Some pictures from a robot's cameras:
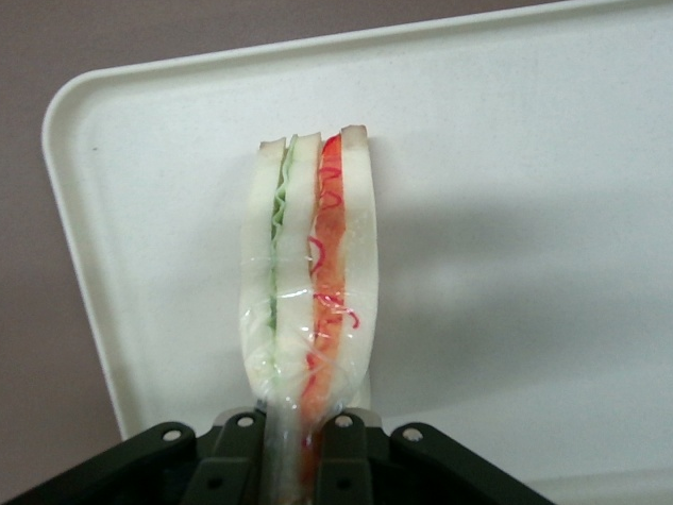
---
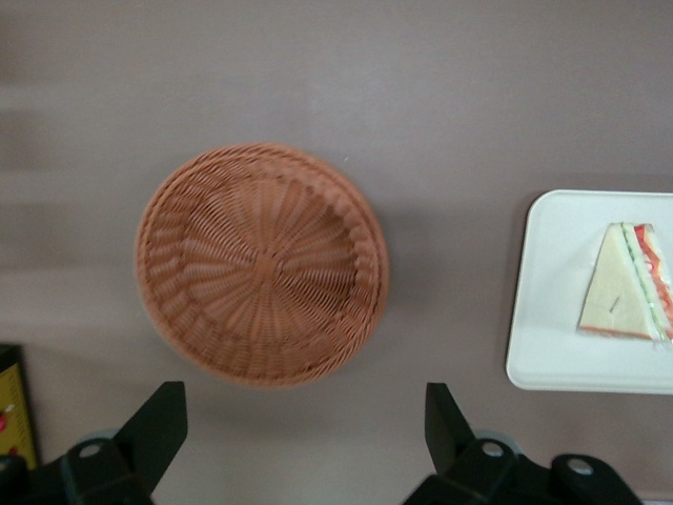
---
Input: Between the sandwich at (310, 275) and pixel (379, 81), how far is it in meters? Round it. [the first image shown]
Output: They're about 0.11 metres apart.
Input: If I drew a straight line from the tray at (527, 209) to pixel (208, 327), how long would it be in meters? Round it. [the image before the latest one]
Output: Somewhere around 0.17 metres.
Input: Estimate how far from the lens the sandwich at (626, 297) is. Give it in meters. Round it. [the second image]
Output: I'd estimate 0.52 metres.
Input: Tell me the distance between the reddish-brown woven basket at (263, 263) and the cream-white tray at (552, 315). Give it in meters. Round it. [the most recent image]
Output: Just about 0.38 metres.
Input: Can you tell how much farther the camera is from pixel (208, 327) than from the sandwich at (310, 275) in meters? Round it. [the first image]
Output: My estimate is 0.09 metres.
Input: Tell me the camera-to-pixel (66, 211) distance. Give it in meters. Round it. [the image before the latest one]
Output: The camera is 0.20 metres from pixel (66, 211).
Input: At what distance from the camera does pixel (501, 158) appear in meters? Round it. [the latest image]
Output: About 0.48 metres.
